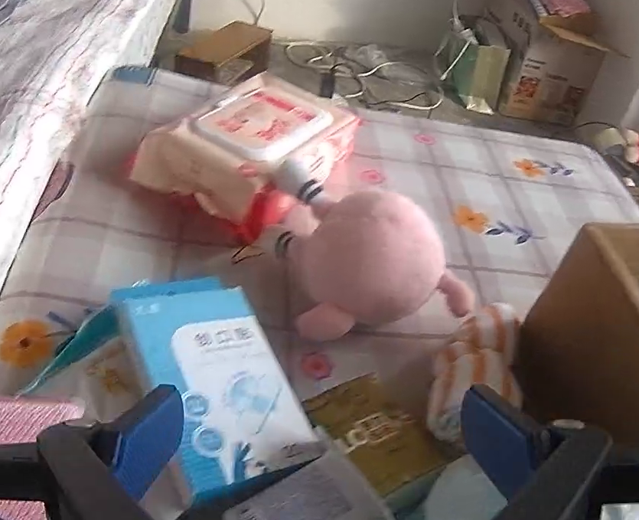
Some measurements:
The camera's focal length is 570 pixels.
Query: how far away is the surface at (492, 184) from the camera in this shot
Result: 521 mm.
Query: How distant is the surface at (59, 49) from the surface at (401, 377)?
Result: 422 mm.
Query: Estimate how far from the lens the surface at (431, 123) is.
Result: 589 mm.
